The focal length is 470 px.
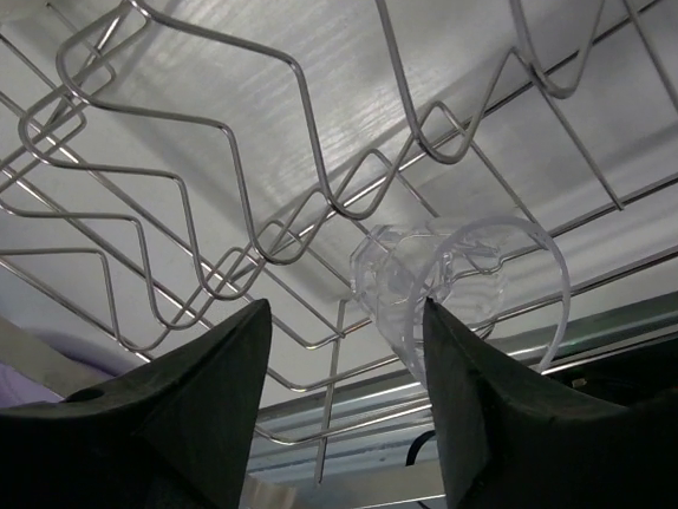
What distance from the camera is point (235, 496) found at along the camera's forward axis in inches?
4.57

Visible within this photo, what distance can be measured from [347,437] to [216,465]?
0.302 m

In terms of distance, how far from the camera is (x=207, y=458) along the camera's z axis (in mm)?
96

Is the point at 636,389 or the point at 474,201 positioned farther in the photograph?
the point at 636,389

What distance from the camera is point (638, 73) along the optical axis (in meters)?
0.162

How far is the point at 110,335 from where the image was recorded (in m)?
0.351

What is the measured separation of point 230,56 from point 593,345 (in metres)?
0.236

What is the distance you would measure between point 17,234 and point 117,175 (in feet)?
0.364

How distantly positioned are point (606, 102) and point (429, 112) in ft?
0.221

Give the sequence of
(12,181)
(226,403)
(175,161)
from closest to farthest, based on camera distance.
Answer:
1. (226,403)
2. (175,161)
3. (12,181)

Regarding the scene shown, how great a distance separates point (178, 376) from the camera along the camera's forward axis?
88 mm

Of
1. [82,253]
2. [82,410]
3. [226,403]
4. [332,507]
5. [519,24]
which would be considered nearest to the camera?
[82,410]

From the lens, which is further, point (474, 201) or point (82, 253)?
point (82, 253)

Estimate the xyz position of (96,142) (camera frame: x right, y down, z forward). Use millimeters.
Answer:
(-126, -58, 245)

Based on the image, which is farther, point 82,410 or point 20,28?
point 20,28

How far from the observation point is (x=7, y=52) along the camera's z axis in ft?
0.731

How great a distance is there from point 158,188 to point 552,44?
201 mm

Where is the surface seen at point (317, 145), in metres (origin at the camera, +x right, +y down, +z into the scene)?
(-0.010, -0.050, 0.215)

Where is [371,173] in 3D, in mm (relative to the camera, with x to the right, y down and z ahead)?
(15, -38, 216)

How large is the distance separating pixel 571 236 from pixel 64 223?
0.292m

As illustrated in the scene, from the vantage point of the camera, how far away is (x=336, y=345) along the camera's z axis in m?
0.307

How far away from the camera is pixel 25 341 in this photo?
18.3 cm

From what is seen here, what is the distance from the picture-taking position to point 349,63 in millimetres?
186
